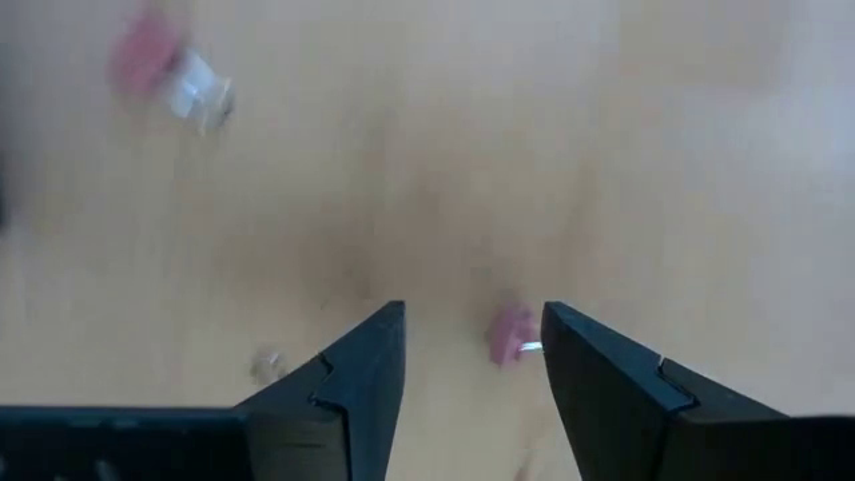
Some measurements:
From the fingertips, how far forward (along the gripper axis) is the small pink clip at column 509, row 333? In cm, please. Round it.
1 centimeter
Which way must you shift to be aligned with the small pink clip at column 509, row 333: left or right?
right
